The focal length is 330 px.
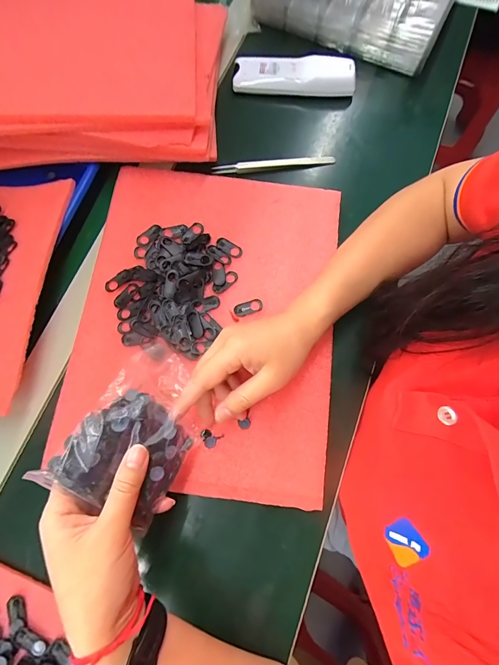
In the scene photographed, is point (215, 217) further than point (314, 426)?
Yes

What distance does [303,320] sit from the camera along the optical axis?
290 mm

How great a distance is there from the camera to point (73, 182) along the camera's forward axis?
38.0 centimetres

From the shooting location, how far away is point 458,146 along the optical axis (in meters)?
1.16

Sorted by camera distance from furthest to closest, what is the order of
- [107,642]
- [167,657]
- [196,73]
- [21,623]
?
[196,73], [21,623], [167,657], [107,642]

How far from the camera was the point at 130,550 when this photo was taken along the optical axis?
221 mm

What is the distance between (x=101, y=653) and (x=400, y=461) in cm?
22.1

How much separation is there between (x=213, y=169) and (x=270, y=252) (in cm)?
13.2

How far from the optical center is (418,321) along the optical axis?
321mm

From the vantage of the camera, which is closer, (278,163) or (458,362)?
(458,362)

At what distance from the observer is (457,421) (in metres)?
0.20

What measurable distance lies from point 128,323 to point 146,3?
0.42m

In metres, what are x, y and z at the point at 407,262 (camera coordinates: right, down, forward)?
(0.159, -0.071, 0.332)

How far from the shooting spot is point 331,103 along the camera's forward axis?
45.1 cm

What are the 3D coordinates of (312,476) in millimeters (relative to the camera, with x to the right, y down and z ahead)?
(59, 136, 311)

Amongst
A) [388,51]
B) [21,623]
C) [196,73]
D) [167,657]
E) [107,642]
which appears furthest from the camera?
[388,51]

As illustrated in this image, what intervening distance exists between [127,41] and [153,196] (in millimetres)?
223

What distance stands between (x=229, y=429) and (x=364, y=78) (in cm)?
51.4

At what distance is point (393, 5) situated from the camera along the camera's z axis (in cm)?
42.4

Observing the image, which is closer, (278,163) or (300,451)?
(300,451)

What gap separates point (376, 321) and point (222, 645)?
306 mm

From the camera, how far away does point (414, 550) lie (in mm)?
196

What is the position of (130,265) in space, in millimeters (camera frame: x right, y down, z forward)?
(-130, -74, 362)
